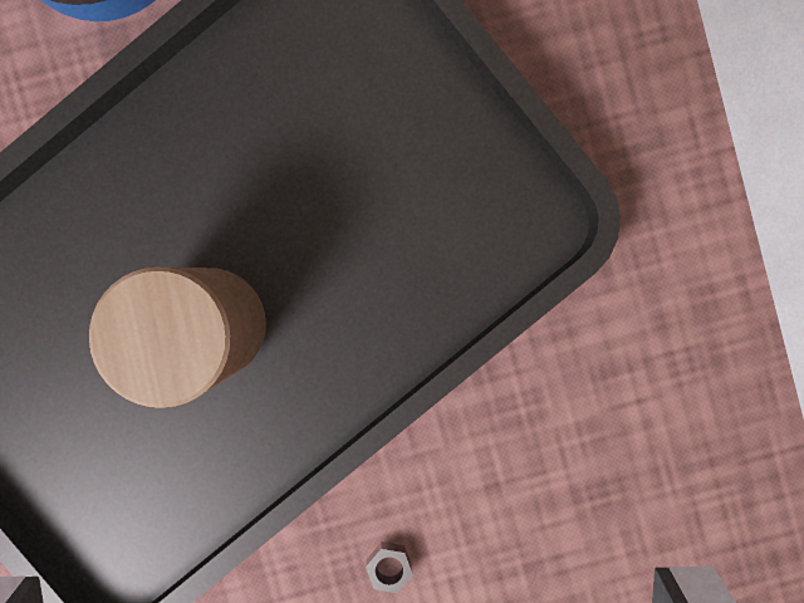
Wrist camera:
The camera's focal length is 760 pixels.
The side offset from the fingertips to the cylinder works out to five centimetres to the left.
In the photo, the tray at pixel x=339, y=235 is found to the left of the gripper.
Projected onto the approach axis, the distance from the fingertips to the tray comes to thirteen centimetres.
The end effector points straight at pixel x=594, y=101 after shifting seven centimetres to the right and seven centimetres up.
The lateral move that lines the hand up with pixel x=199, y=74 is five centimetres to the left.
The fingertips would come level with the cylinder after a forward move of eight centimetres.
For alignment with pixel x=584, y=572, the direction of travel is right.
